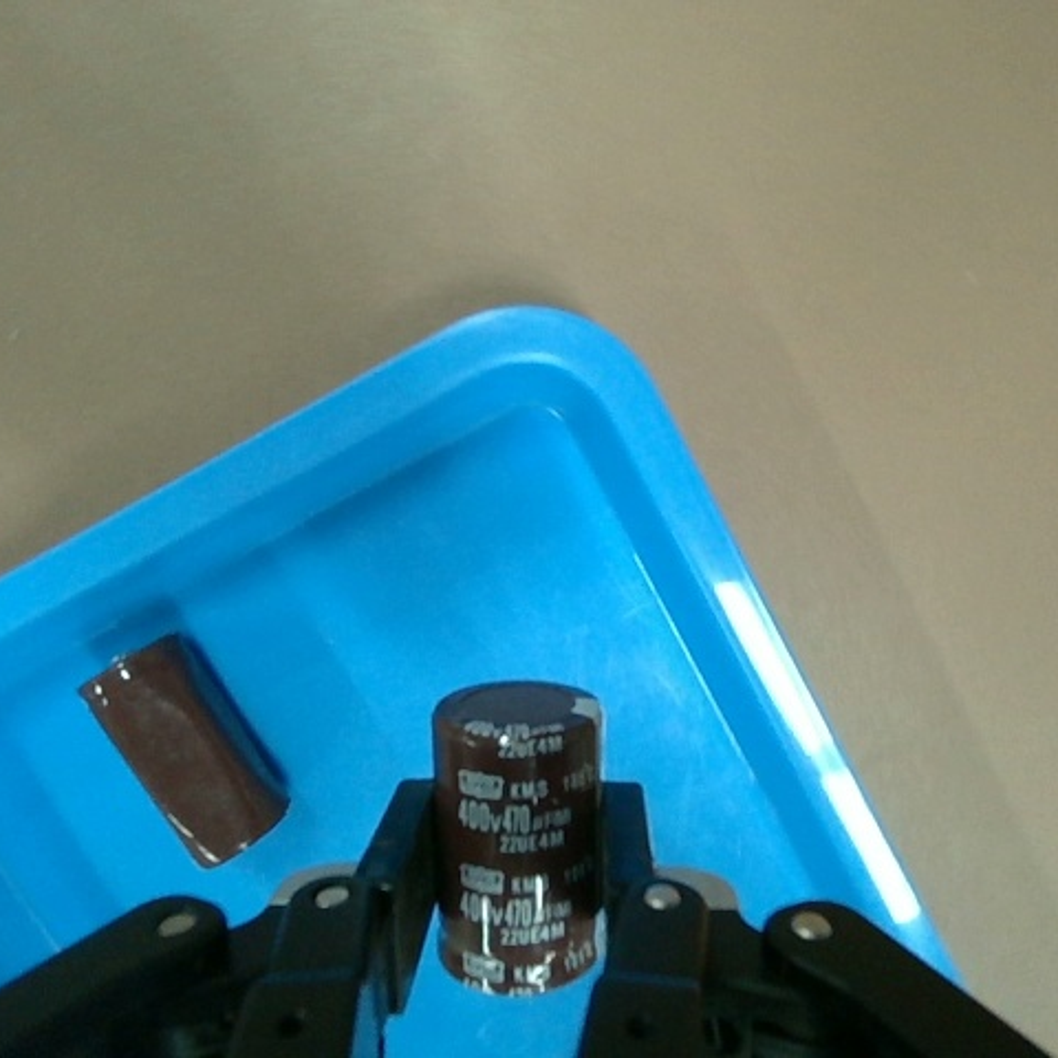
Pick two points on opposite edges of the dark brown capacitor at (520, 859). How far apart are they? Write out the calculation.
Real size: about 5.2 cm
Edge pixels: (515, 681), (525, 994)
Size in the image = sqrt((525 - 515)^2 + (994 - 681)^2) = 313 px
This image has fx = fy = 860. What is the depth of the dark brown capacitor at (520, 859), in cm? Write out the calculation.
Distance = focal length * real size / size in the image = 860 * 5.2 / 313 = 14.3 cm
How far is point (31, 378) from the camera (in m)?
0.242
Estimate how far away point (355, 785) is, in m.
0.259
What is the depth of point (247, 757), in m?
0.240
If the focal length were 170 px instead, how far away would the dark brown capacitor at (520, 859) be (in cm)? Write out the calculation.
Distance = focal length * real size / size in the image = 170 * 5.2 / 313 = 2.8 cm
